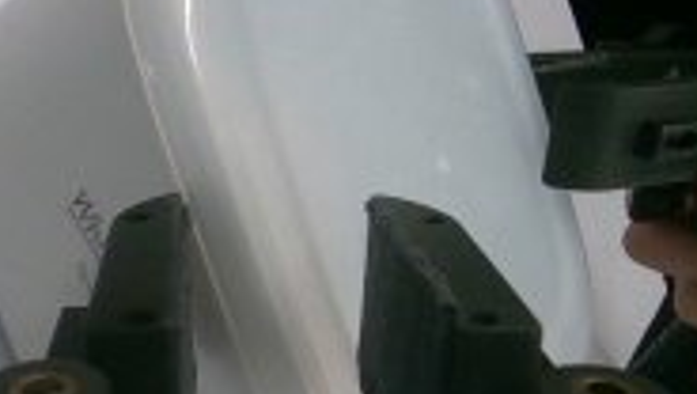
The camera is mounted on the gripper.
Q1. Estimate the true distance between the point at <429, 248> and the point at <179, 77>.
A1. 4.0 cm

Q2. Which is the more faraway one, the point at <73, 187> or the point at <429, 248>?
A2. The point at <73, 187>

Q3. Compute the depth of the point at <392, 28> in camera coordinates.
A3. 14.7 cm

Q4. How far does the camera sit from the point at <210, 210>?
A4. 10.0 cm

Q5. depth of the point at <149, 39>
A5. 10.6 cm

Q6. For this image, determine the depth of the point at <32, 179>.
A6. 11.6 cm

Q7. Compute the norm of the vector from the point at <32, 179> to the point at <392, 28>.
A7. 6.7 cm

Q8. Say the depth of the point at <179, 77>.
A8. 10.6 cm

